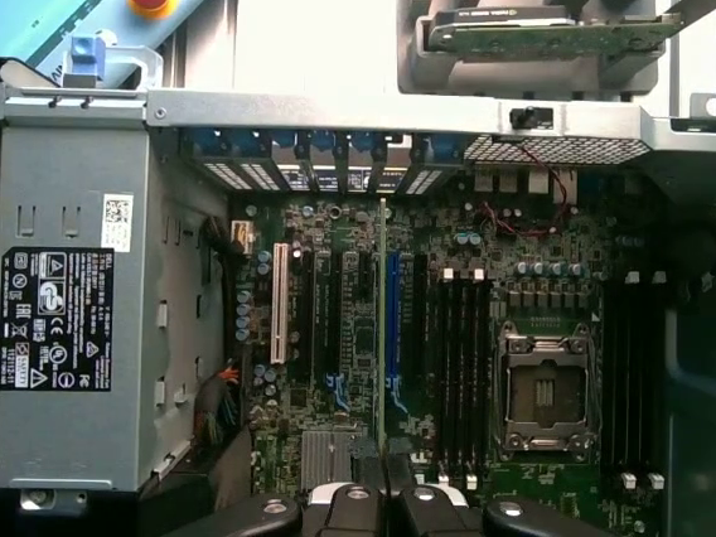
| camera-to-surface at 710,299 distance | 33 centimetres |
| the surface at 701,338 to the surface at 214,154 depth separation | 8 centimetres |
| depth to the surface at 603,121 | 22 centimetres |
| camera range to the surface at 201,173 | 30 centimetres |
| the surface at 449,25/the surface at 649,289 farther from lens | the surface at 649,289 |
